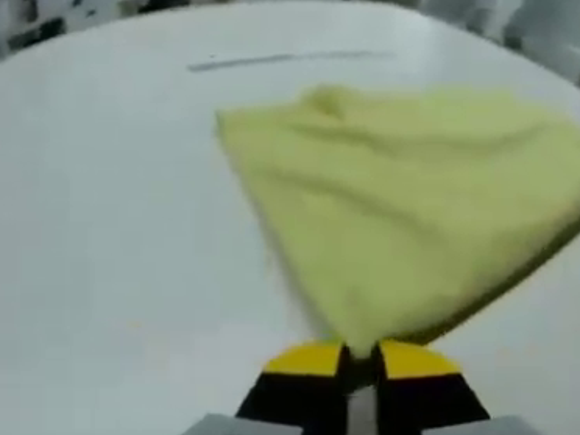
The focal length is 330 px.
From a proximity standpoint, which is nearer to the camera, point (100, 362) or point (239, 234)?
point (100, 362)

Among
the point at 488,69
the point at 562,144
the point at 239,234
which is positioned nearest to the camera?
the point at 239,234

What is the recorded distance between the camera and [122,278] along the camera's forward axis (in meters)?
0.146

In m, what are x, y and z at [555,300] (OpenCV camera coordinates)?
(0.135, 0.046, 0.128)

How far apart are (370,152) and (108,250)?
0.170 meters

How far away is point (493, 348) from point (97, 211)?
223 millimetres

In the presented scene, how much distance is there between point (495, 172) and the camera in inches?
7.41

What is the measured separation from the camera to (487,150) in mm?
209

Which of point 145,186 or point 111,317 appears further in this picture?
point 145,186

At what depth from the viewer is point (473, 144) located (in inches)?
8.46

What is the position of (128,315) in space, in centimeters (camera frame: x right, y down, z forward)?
(-7.4, 4.4, 13.2)

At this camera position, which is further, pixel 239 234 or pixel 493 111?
pixel 493 111

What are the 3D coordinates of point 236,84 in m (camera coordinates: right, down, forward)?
(-0.058, -0.132, 0.315)

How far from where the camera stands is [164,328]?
0.129 meters

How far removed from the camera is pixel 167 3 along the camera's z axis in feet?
11.057

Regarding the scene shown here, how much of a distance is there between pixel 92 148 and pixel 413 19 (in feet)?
2.866

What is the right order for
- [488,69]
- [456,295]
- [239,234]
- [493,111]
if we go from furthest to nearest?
[488,69] > [493,111] > [239,234] > [456,295]

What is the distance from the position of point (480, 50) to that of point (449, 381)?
71.9 cm

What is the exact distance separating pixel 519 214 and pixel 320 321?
0.125 meters

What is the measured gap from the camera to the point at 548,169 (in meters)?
0.188

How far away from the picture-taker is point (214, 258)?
15.7 cm

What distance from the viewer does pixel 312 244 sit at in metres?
0.154

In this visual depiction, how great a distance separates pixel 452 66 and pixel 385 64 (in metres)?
0.127
